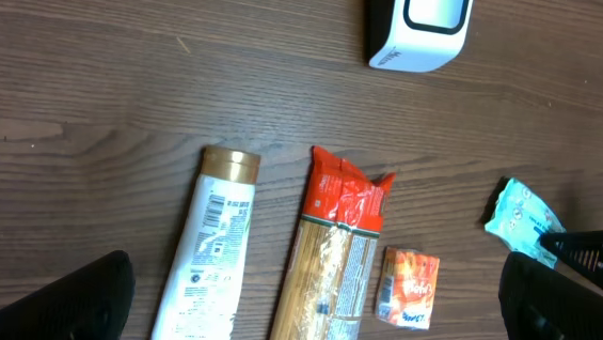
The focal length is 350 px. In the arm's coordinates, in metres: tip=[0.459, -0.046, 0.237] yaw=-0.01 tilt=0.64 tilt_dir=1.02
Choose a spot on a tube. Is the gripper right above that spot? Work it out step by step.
Tube: at (200, 300)
Spot straight below the gripper: (223, 208)
Error right in the image ~ -0.015 m
Error up in the image ~ -0.077 m
Image right, in the arm's axes = (cos(yaw), sin(yaw)) = (cos(-0.01), sin(-0.01)) = (1.000, -0.010)
Image up, in the arm's axes = (-sin(yaw), cos(yaw)) = (0.010, 1.000)
Move = error right * image right + error up * image up = -0.015 * (1.000, -0.010) + (-0.077) * (0.010, 1.000) = (-0.016, -0.077) m
New position = tip + move = (0.459, -0.046) + (-0.016, -0.077) = (0.443, -0.123) m
Length of the move = sqrt((-0.016)**2 + (-0.077)**2) = 0.079 m
Lined up (within 0.02 m)? 0.079 >= 0.02, so no
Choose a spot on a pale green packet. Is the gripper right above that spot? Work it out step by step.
Pale green packet: at (525, 218)
Spot straight below the gripper: (223, 208)
Error right in the image ~ 0.372 m
Error up in the image ~ -0.025 m
Image right, in the arm's axes = (cos(yaw), sin(yaw)) = (cos(-0.01), sin(-0.01)) = (1.000, -0.010)
Image up, in the arm's axes = (-sin(yaw), cos(yaw)) = (0.010, 1.000)
Move = error right * image right + error up * image up = 0.372 * (1.000, -0.010) + (-0.025) * (0.010, 1.000) = (0.372, -0.029) m
New position = tip + move = (0.459, -0.046) + (0.372, -0.029) = (0.831, -0.075) m
Length of the move = sqrt(0.372**2 + (-0.029)**2) = 0.373 m
Lined up (within 0.02 m)? 0.373 >= 0.02, so no
